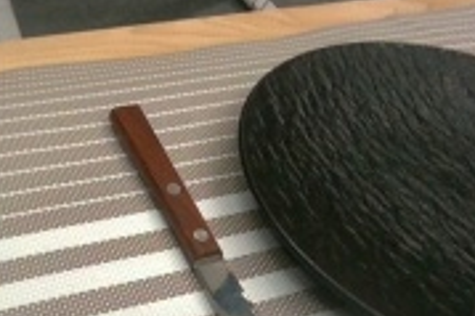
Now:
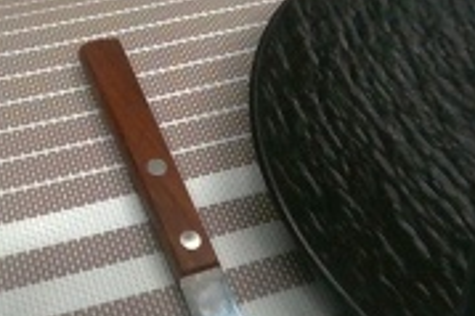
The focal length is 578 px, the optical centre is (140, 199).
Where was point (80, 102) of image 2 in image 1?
[111, 148]
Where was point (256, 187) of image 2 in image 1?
[244, 206]
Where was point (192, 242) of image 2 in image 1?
[202, 237]
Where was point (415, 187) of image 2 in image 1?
[355, 206]
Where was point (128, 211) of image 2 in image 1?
[152, 221]
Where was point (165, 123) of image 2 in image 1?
[175, 164]
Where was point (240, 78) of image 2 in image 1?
[227, 136]
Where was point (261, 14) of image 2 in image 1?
[241, 93]
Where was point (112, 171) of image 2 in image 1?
[138, 195]
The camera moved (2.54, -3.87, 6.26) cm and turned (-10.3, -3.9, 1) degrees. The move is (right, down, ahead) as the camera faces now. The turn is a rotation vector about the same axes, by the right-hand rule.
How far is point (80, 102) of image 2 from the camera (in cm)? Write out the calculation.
Match in image 1: (111, 148)
Lens distortion: small
With the camera's turn undone = (111, 148) rotated by (10.3, 3.9, -1) degrees = (148, 41)
Disparity in x = 148 − 80 = 68 px
Pixels from centre = 148 − 140 = 8 px
Depth = (focal length × move right − pixels from centre × move ahead) ÷ disparity = (578 × 2.54 − 8 × 6.26) ÷ 68 = (1468.12 − 50.08) ÷ 68 = 1418.04 ÷ 68 = 20.9 cm
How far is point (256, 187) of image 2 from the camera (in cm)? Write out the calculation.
Match in image 1: (244, 206)
Lens distortion: small
With the camera's turn undone = (244, 206) rotated by (10.3, 3.9, -1) degrees = (286, 98)
Disparity in y = 98 − 187 = -89 px
Pixels from centre = 98 − 199 = -101 px
Depth = (focal length × move down − pixels from centre × move ahead) ÷ disparity = (578 × (-3.87) − (-101) × 6.26) ÷ (-89) = (-2236.86 − (-632.26)) ÷ (-89) = -1604.6 ÷ (-89) = 18.0 cm
